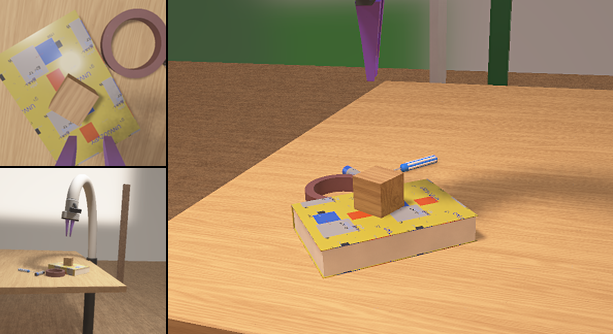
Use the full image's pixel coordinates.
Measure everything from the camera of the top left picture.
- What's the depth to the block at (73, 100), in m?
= 0.254
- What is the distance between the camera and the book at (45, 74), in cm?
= 29.3
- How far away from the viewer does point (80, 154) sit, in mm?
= 315
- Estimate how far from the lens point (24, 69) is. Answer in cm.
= 29.0
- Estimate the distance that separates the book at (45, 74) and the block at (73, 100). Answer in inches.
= 2.6
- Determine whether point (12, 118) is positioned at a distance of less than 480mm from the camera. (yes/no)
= Yes
